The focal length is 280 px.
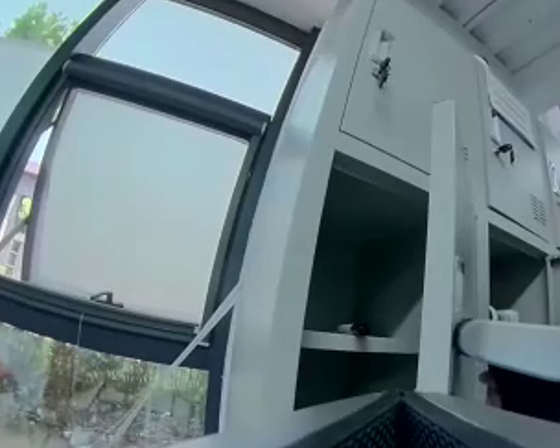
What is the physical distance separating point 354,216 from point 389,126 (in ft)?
0.645

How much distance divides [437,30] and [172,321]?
1.133m

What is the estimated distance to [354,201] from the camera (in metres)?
0.454

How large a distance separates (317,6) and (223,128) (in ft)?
2.648

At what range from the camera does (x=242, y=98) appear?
1.253 meters

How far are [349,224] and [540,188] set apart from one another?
489mm

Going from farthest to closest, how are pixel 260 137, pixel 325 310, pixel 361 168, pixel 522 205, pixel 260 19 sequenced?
1. pixel 260 19
2. pixel 260 137
3. pixel 325 310
4. pixel 522 205
5. pixel 361 168

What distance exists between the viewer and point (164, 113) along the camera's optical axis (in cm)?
118.0

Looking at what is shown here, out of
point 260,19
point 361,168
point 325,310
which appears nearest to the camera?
point 361,168

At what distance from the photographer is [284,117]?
120.1 cm

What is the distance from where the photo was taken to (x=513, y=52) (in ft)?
4.103

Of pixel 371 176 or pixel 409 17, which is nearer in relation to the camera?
pixel 371 176

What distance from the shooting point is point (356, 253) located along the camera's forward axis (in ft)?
2.510

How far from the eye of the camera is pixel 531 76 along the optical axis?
121.1 cm

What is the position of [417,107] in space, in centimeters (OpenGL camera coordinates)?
(20.9, 20.0, -40.8)

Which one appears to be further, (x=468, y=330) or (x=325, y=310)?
(x=325, y=310)

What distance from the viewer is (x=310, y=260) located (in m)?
0.289

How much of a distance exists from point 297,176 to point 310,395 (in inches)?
22.10

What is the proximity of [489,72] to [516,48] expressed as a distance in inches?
54.01

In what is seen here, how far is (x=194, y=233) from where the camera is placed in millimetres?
1078

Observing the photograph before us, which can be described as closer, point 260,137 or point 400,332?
point 400,332

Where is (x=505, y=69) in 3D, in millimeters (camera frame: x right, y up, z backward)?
(1377, 1134, -1351)

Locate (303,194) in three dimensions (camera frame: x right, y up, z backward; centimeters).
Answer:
(2.4, 3.2, -31.1)
